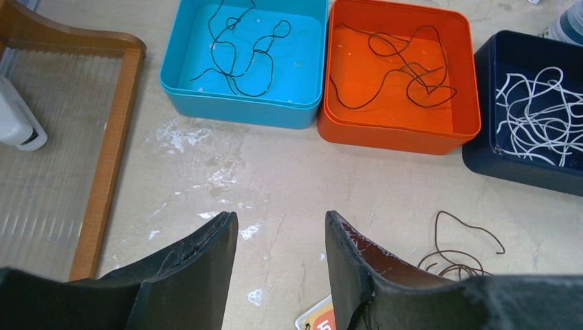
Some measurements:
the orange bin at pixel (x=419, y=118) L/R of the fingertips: Right
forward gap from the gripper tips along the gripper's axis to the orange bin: 23.5 centimeters
